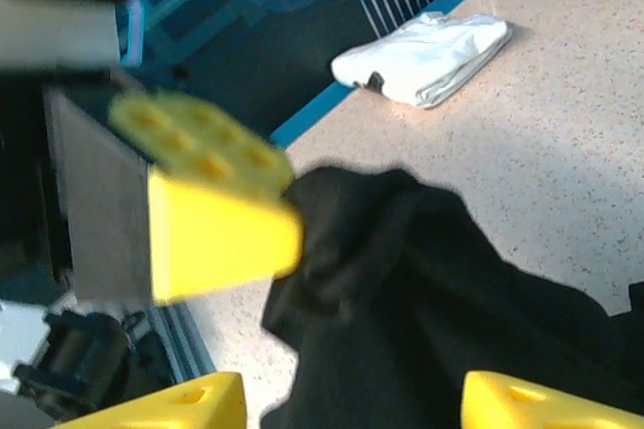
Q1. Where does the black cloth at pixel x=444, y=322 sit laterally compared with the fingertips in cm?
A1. Right by 2.7cm.

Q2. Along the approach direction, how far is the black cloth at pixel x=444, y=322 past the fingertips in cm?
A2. 4.7cm.

